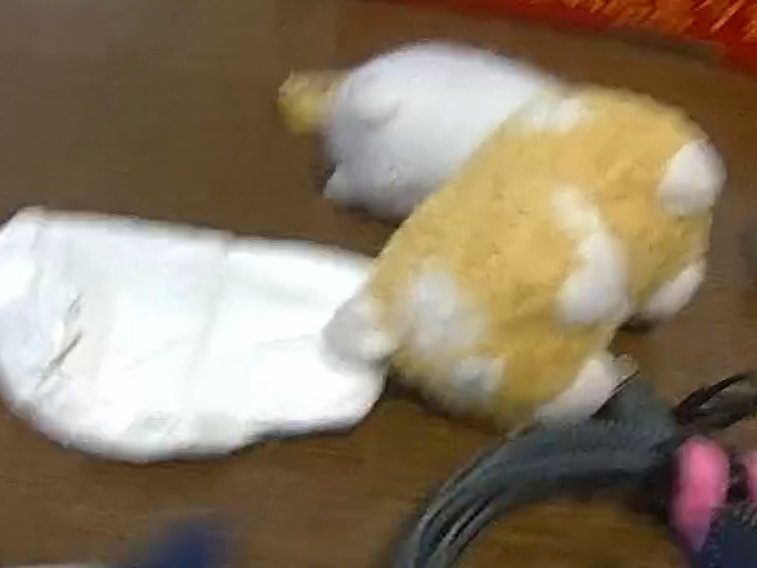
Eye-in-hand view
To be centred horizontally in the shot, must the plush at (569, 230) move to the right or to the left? left
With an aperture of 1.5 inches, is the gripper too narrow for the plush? yep
